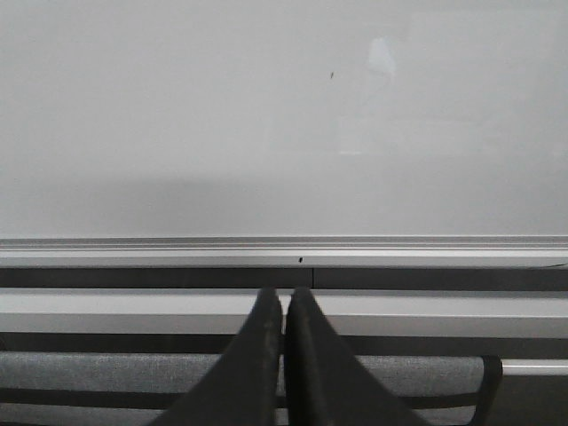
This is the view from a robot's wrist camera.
The z-distance from the camera to the grey padded tube near (90, 367) is 30 cm.
Relative to the camera, the spot at pixel (322, 380) sits at a depth of 7 cm.
The distance between the lens and the spot at pixel (124, 378) is 30 cm.
The distance of the spot at pixel (432, 410) from the grey padded tube near (90, 367) is about 23 cm.
The z-distance from the camera to the spot at pixel (253, 356) is 8 cm.
The depth of the spot at pixel (390, 405) is 7 cm.
The spot at pixel (432, 410) has a depth from the camera of 29 cm.
